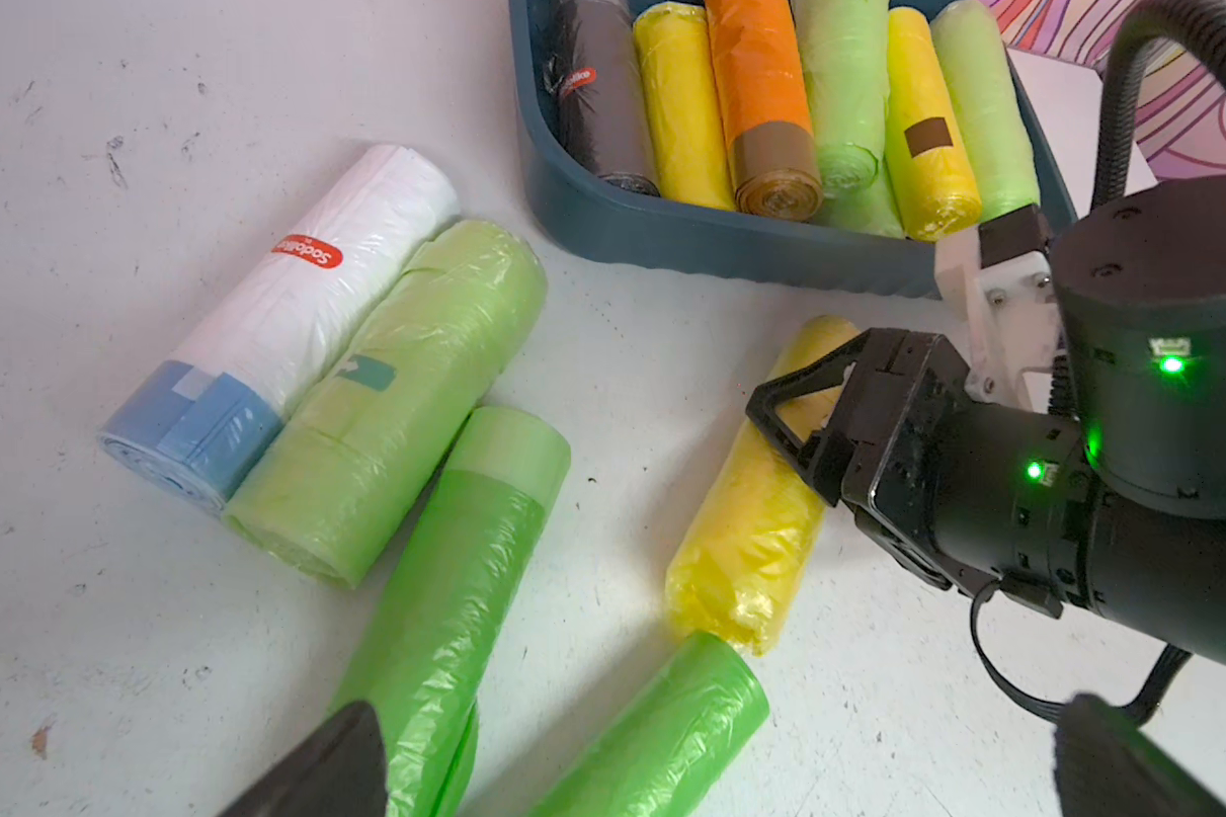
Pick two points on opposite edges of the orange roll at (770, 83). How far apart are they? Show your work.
Real span ≈ 4.5 cm
Edge pixels: (717, 92), (803, 78)
Span in pixels = √((803 - 717)² + (92 - 78)²) = 87 px
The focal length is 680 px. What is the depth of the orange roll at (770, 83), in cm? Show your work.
Distance from the camera = focal length · real span / span in pixels = 680 · 4.5 / 87 = 35.2 cm
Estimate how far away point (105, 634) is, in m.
0.215
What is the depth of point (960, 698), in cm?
33.5
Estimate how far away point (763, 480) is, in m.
0.291
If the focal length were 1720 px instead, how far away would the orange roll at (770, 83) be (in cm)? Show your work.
Distance from the camera = focal length · real span / span in pixels = 1720 · 4.5 / 87 = 89.0 cm
